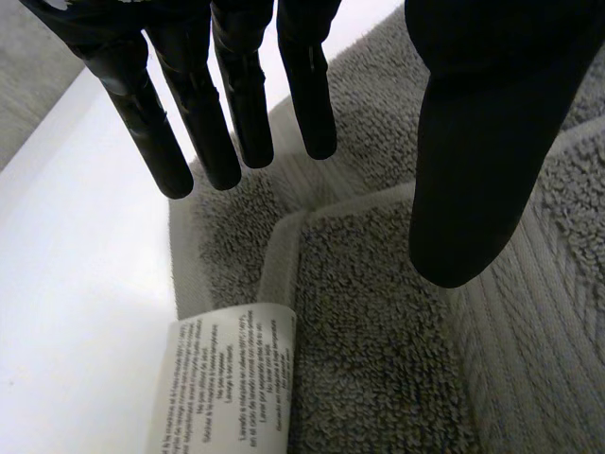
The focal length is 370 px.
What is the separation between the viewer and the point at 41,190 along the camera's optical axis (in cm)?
43.0

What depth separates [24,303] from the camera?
1.120ft

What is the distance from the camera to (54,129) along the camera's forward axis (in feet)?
1.635

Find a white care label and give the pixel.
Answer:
(232,378)

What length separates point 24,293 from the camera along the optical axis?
34.8 cm

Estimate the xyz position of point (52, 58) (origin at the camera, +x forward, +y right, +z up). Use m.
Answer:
(0.542, -0.370, 0.254)

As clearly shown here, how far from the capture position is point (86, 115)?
0.477 meters

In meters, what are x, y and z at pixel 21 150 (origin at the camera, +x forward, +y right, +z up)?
(0.507, -0.389, 0.109)

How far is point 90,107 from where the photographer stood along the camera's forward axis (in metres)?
0.485

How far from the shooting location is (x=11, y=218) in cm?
42.3

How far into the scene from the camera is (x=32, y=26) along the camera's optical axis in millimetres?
519
